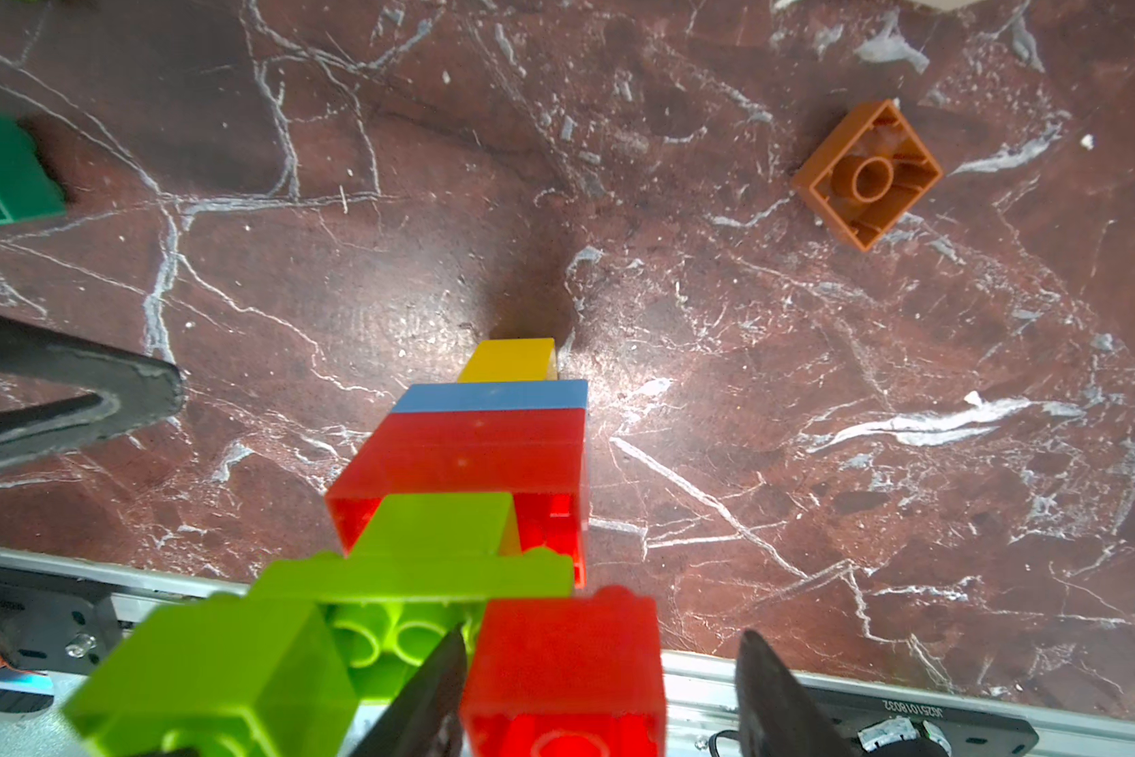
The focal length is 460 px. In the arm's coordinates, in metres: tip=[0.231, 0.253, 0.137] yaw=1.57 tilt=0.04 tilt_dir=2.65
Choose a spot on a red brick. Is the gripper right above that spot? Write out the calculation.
Red brick: pixel (564, 691)
Going straight down, the gripper lands at: (602, 654)
Gap right in the image ≈ -0.007 m
Gap up in the image ≈ 0.015 m (measured parallel to the ground, though from here the point appears below the landing spot)
Image right, in the arm's axes = (cos(yaw), sin(yaw)) = (cos(1.57), sin(1.57)) = (0.001, 1.000)
Image up, in the arm's axes = (-sin(yaw), cos(yaw)) = (-1.000, 0.001)
Move = gap right × image right + gap up × image up = -0.007 × (0.001, 1.000) + 0.015 × (-1.000, 0.001) = (-0.015, -0.007) m
Goal = tip + move = (0.231, 0.253) + (-0.015, -0.007) = (0.216, 0.246) m
Distance to move = √((-0.015)² + (-0.007)²) = 0.017 m
Lined up (within 0.02 m)? 0.017 < 0.02, so yes
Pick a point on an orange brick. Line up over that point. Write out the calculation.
Orange brick: pixel (869, 173)
Going straight down, the gripper lands at: (602, 654)
Gap right in the image ≈ 0.093 m
Gap up in the image ≈ 0.084 m
Image right, in the arm's axes = (cos(yaw), sin(yaw)) = (cos(1.57), sin(1.57)) = (0.001, 1.000)
Image up, in the arm's axes = (-sin(yaw), cos(yaw)) = (-1.000, 0.001)
Move = gap right × image right + gap up × image up = 0.093 × (0.001, 1.000) + 0.084 × (-1.000, 0.001) = (-0.084, 0.093) m
Goal = tip + move = (0.231, 0.253) + (-0.084, 0.093) = (0.147, 0.346) m
Distance to move = √((-0.084)² + 0.093²) = 0.125 m
Already lined up (within 0.02 m)? 0.125 ≥ 0.02, so no
